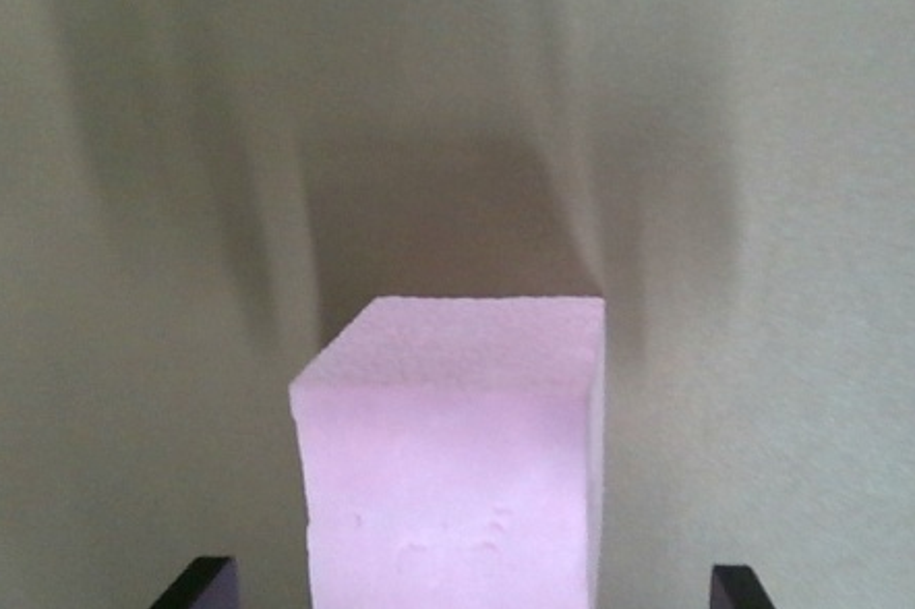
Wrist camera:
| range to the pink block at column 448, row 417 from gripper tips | 4.3 centimetres |
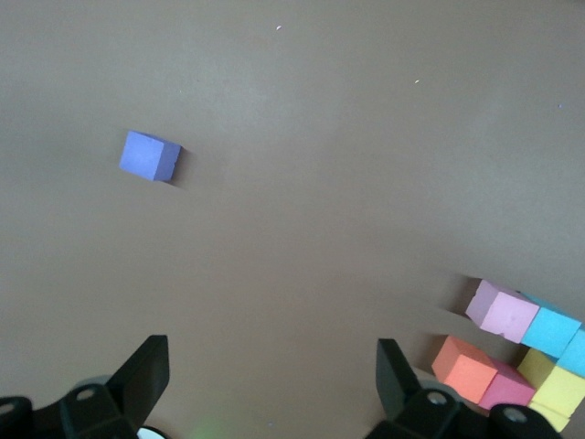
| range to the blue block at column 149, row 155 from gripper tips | 44.9 centimetres |
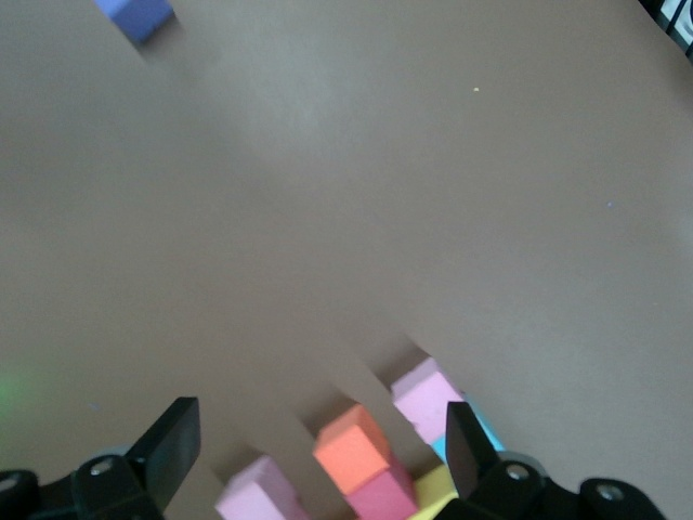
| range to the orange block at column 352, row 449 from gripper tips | 33.4 centimetres |
